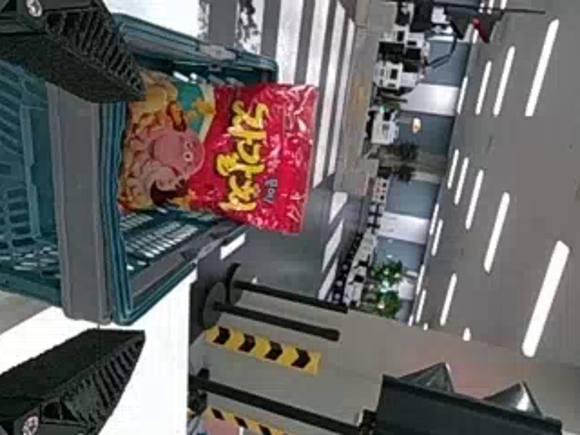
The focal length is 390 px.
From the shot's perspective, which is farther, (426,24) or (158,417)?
(426,24)

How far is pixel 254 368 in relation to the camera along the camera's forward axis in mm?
2694

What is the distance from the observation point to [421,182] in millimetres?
14125

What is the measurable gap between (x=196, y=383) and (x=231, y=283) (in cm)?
113.5

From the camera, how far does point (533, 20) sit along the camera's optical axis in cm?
622.4

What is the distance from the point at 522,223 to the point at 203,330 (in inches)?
167.76

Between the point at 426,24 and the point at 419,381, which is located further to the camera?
the point at 426,24

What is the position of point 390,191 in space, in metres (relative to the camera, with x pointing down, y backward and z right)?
(-0.971, -14.533, 3.713)

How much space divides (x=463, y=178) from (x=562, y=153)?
6.084 meters

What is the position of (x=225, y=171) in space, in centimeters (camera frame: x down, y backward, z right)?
(-5.1, -43.4, -7.1)

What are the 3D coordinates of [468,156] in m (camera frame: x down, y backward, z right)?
(-1.523, -9.793, 4.469)

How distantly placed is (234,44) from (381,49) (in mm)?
7071

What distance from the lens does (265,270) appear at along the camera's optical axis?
3.806 metres

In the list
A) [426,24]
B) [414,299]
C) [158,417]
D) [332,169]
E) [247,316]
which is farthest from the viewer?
[414,299]

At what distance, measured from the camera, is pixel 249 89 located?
44.7cm

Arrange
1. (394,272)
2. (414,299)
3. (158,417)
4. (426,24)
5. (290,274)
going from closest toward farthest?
(158,417) < (290,274) < (426,24) < (394,272) < (414,299)

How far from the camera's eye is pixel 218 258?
105.27 inches

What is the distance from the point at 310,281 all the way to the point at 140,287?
613.6cm

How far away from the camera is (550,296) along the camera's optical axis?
3.747 m

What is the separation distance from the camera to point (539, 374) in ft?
8.717

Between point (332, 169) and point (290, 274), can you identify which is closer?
point (290, 274)

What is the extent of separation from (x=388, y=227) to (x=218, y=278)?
41.878ft

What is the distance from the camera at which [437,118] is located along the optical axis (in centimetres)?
1329.2
